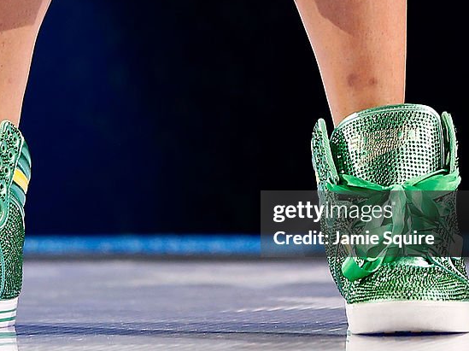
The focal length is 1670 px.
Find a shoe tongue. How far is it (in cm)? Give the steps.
Pixel: (389, 144)
Edges: (330, 149), (442, 137)
Apparent size = sqrt((442 - 330)**2 + (149 - 137)**2) = 113 px
Real size ~ 9.5 cm
Depth = focal length * real size / apparent size = 1670 * 9.5 / 113 = 140.4 cm
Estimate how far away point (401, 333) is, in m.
1.319
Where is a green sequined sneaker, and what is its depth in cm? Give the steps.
Pixel: (385, 176)
Edges: (377, 108), (415, 330)
Apparent size = sqrt((415 - 377)**2 + (330 - 108)**2) = 225 px
Real size ~ 18.9 cm
Depth = focal length * real size / apparent size = 1670 * 18.9 / 225 = 140.3 cm
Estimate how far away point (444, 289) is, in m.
1.331
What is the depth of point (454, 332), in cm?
131.3
